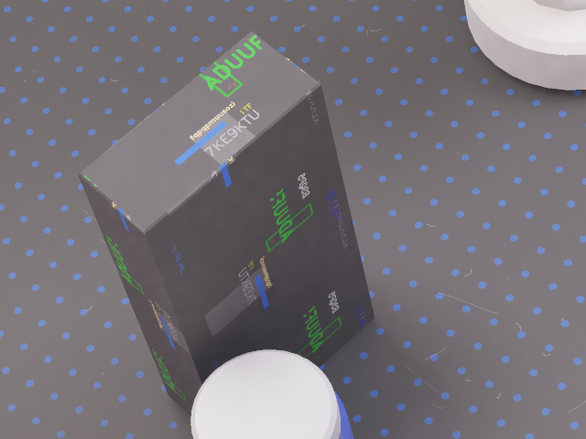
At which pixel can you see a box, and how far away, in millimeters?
(233, 220), 840 millimeters

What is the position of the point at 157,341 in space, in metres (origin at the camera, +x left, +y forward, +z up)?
(0.056, 0.910, -0.051)

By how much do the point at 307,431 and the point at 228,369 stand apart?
4.3 cm

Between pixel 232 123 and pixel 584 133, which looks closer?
pixel 232 123

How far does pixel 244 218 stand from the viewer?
84.5cm

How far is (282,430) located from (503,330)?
6.13 inches

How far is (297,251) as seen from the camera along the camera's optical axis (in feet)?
2.916

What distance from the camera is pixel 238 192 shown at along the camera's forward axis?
0.831 metres

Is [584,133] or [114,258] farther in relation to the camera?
[584,133]

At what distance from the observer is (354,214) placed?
100.4 cm

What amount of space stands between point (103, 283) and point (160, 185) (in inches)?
7.89

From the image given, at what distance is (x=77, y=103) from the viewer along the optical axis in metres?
1.062

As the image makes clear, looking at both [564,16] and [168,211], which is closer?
[168,211]

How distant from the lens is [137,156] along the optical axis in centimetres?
82.0

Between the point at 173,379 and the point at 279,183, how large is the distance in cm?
12.8

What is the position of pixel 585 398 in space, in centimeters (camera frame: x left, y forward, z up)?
(-12.4, 93.7, -7.6)

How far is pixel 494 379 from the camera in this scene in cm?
94.8

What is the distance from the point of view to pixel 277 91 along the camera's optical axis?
0.827m
